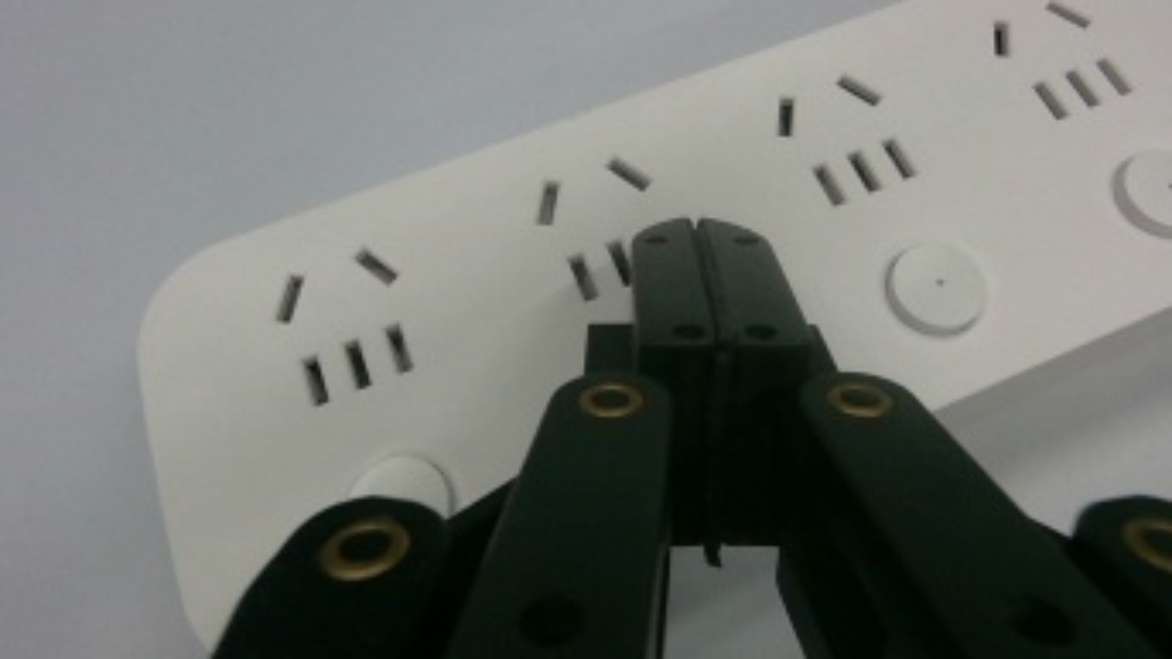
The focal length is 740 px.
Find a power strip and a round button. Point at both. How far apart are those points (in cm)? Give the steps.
Power strip: pixel (1023, 158), depth ≈ 12.2 cm
Round button: pixel (937, 278), depth ≈ 11.3 cm
Difference in the image plane ≈ 2.7 cm
Depth difference = 12.2 - 11.3 = 0.9 cm
Straight-line distance = sqrt(difference in the image plane^2 + depth difference^2) = sqrt(2.7^2 + 0.9^2) = 2.8 cm
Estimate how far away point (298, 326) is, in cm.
11.3
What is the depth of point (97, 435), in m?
0.139
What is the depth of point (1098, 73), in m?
0.128
